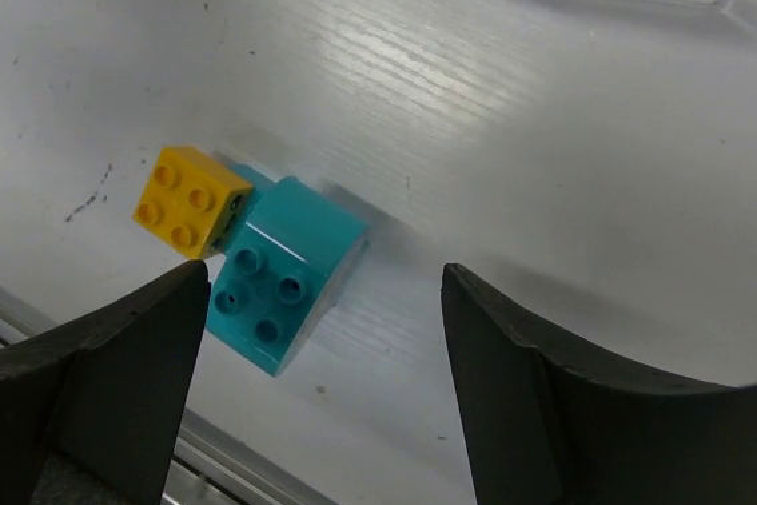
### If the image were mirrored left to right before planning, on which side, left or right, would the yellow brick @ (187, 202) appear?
right

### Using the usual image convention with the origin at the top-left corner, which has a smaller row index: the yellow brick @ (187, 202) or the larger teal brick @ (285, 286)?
the yellow brick

